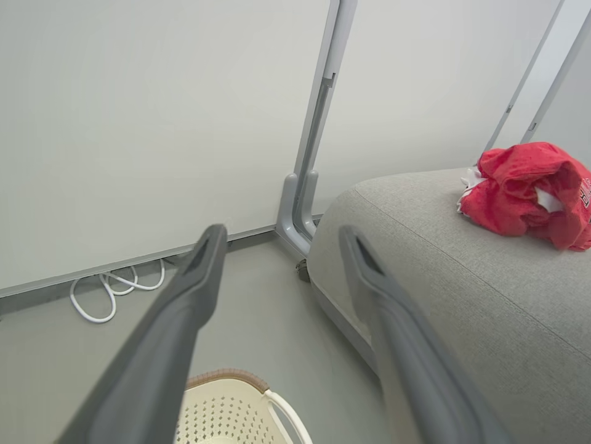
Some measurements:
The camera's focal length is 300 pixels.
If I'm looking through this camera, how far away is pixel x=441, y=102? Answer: 102.0 cm
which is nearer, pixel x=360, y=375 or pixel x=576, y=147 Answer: pixel x=360, y=375
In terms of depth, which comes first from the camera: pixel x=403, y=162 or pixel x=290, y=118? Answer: pixel x=290, y=118
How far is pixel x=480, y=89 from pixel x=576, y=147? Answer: 46.8 cm
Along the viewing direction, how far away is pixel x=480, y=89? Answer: 112.6 cm
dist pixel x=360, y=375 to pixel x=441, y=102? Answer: 90.9 cm
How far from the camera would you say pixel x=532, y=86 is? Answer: 126.1 cm
